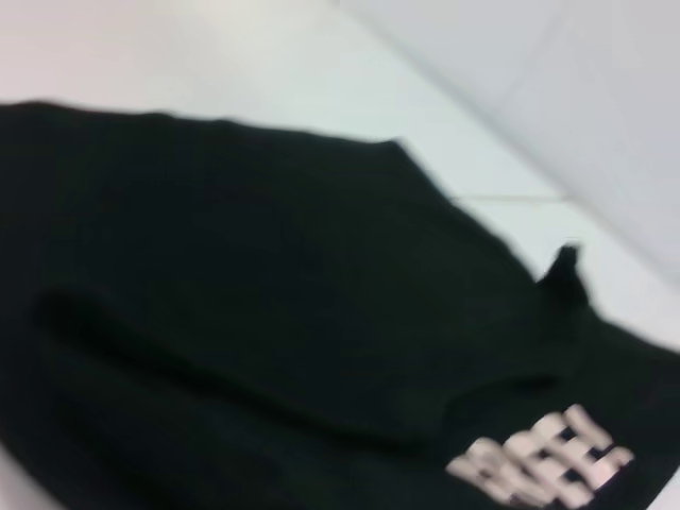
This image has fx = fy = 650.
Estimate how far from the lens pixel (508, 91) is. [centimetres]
The image puts pixel (508, 91) at a depth of 97.3 cm.
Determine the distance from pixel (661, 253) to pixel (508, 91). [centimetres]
A straight line from pixel (661, 253) to pixel (508, 91) would be 31.7 cm long.
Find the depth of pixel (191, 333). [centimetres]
In camera coordinates, pixel (191, 333) has a depth of 33.9 cm.
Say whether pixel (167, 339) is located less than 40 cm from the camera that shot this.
yes
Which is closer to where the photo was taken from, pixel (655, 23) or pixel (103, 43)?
Of pixel (655, 23) and pixel (103, 43), the one in front from the camera's view is pixel (103, 43).
